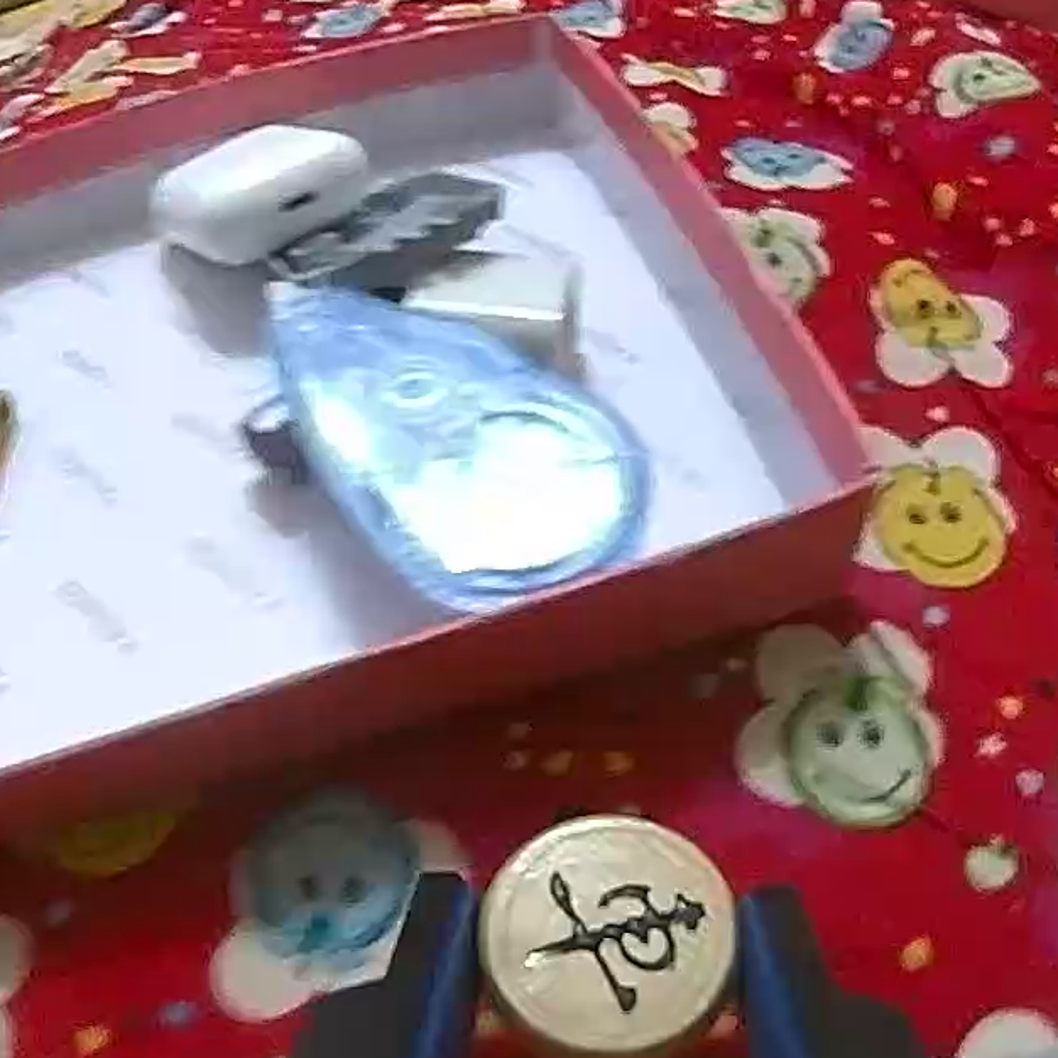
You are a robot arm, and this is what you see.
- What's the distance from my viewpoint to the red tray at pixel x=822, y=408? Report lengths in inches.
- The depth of the red tray at pixel x=822, y=408 is 6.4 in.
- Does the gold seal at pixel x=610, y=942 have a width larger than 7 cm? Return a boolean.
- False
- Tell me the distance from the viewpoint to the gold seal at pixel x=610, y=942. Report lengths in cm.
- Relative to the camera, the gold seal at pixel x=610, y=942 sits at a depth of 11.3 cm.
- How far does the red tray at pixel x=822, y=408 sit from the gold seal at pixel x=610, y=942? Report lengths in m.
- A string stretched from the gold seal at pixel x=610, y=942 to the red tray at pixel x=822, y=408 would measure 0.093 m.
